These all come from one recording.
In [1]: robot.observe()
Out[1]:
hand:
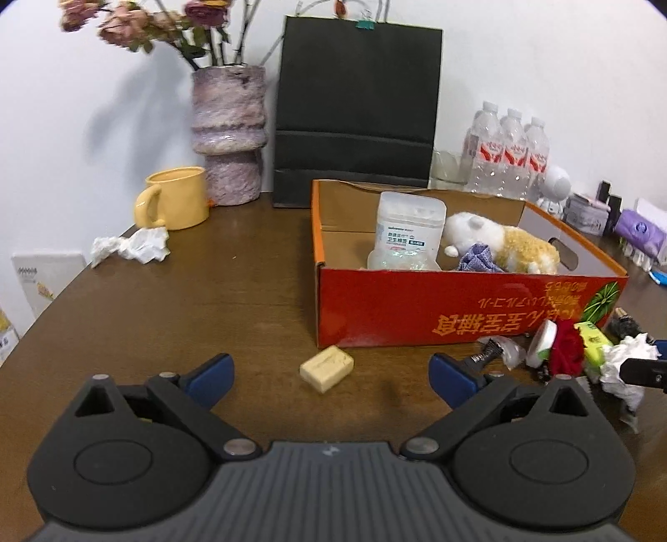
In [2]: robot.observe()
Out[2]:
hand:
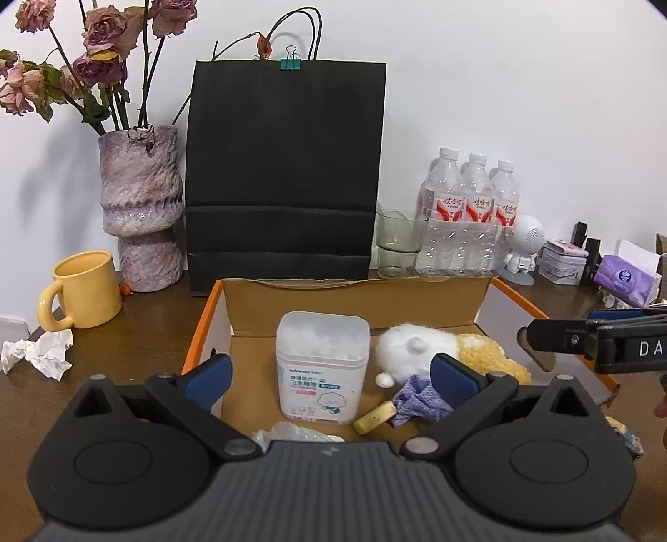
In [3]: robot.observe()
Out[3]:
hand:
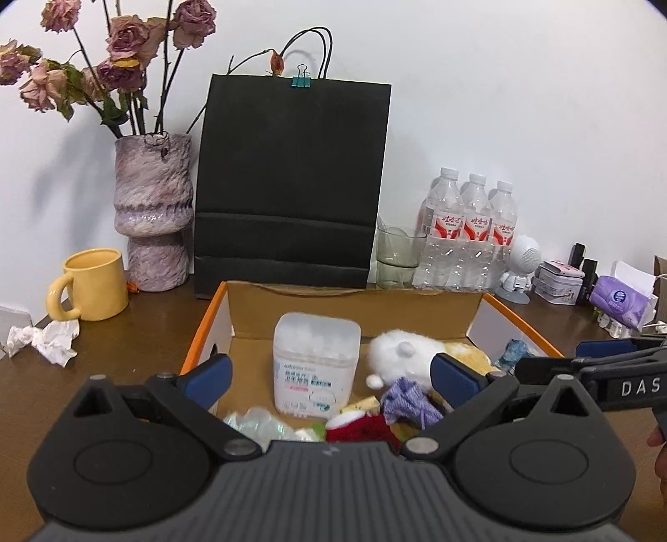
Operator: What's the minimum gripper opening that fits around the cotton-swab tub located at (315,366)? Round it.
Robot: roughly 0.06m
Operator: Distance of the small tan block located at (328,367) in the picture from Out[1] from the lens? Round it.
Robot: roughly 0.20m
